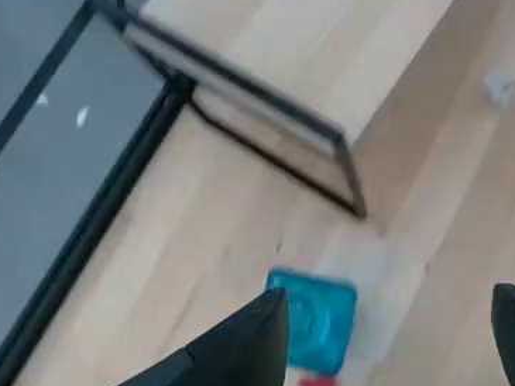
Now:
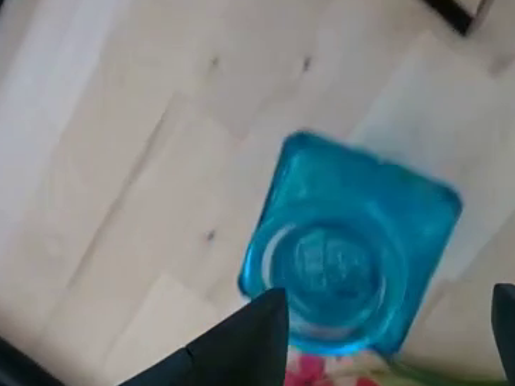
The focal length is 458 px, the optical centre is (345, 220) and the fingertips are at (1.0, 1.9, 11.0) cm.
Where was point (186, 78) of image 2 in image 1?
[210, 263]
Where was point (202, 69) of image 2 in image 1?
[219, 258]
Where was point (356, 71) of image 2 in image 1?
[306, 247]
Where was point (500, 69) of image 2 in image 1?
[383, 234]
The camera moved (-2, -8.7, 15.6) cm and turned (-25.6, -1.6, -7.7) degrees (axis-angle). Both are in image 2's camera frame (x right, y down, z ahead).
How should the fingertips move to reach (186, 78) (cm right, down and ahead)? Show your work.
In image 1: (210, 263)
Lens distortion: small
Corrected for the turn = (210, 263) rotated by (25.6, 1.6, 7.7) degrees = (225, 33)
Parallax in y = 33 - 78 = -45 px
Pixels from centre = 33 - 220 = -187 px
Depth = (focal length · move down - pixels from centre · move ahead) / parallax = (458 · (-8.7) - (-187) · 15.6) / (-45) = (-3984.6 - (-2917.2)) / (-45) = -1067.4 / (-45) = 23.7 cm
Right of the camera = (x - centre x) · depth / focal length = (186 - 345) · 23.7 / 458 = -8.2 cm
Down from the camera = (y - centre y) · depth / focal length = (78 - 220) · 23.7 / 458 = -7.3 cm
From the fingertips = (right, down, depth) - fingertips = (-8.2, -7.3, 23.7) - (1.0, 1.9, 11.0) = (-9.2, -9.2, 12.7) cm
Between the fingers? no
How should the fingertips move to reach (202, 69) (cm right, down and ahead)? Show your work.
In image 1: (219, 258)
Lens distortion: small
Corrected for the turn = (219, 258) rotated by (25.6, 1.6, 7.7) degrees = (234, 28)
Parallax in y = 28 - 69 = -41 px
Pixels from centre = 28 - 220 = -192 px
Depth = (focal length · move down - pixels from centre · move ahead) / parallax = (458 · (-8.7) - (-192) · 15.6) / (-41) = (-3984.6 - (-2995.2)) / (-41) = -989.4 / (-41) = 24.1 cm
Right of the camera = (x - centre x) · depth / focal length = (202 - 345) · 24.1 / 458 = -7.5 cm
Down from the camera = (y - centre y) · depth / focal length = (69 - 220) · 24.1 / 458 = -7.9 cm
From the fingertips = (right, down, depth) - fingertips = (-7.5, -7.9, 24.1) - (1.0, 1.9, 11.0) = (-8.5, -9.8, 13.1) cm
Between the fingers? no
